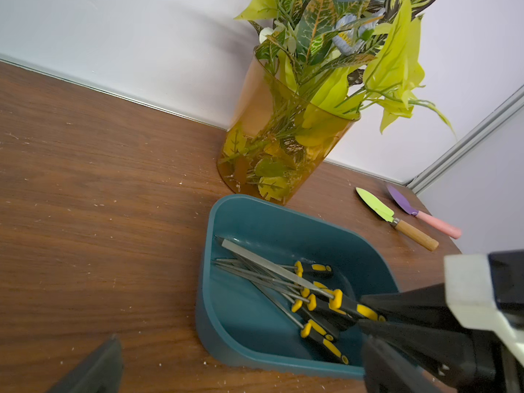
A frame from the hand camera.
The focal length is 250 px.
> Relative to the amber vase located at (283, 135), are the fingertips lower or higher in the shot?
lower
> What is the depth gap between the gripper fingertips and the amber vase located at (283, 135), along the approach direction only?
27.0 cm
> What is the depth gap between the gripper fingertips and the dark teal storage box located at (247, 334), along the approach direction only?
10.8 cm
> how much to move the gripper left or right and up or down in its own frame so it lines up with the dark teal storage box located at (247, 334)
right by 0.8 cm, down by 13.8 cm
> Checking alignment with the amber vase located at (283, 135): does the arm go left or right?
right
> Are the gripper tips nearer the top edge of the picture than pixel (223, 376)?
yes
